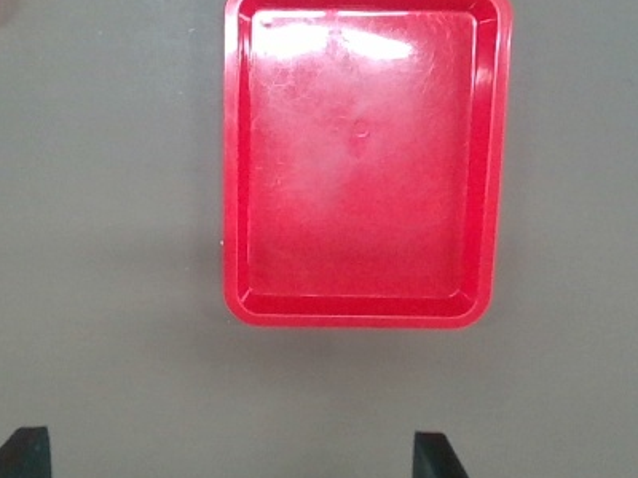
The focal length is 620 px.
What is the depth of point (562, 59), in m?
0.599
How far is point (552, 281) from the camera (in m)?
0.637
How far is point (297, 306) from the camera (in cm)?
62.1
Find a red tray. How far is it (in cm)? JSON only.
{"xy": [367, 82], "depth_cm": 60.1}
